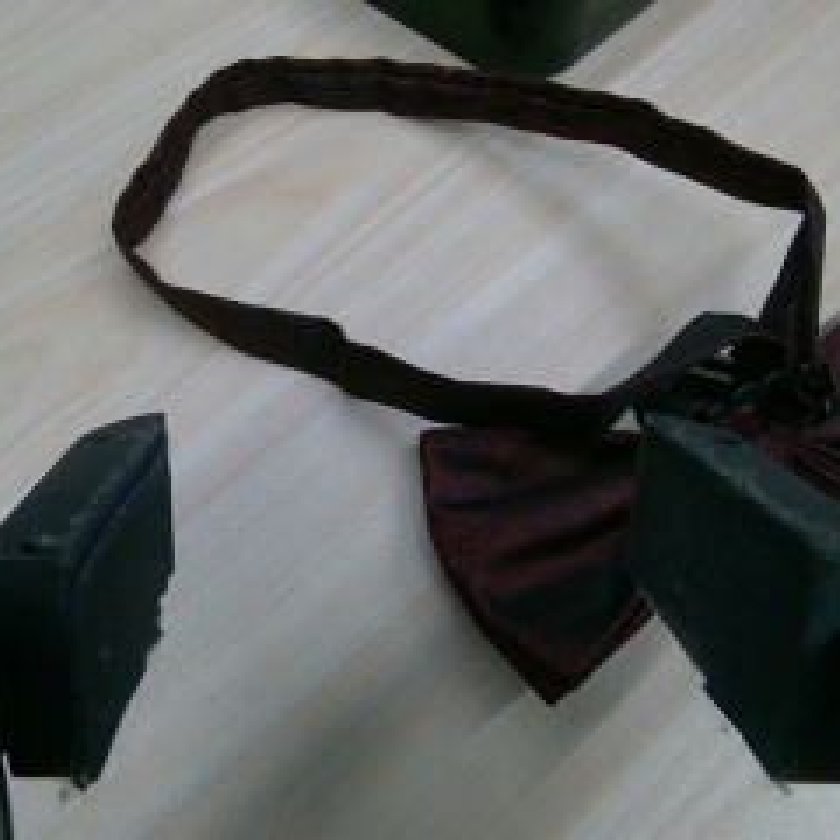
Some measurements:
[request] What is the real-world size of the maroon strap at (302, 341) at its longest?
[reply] Approximately 156 millimetres
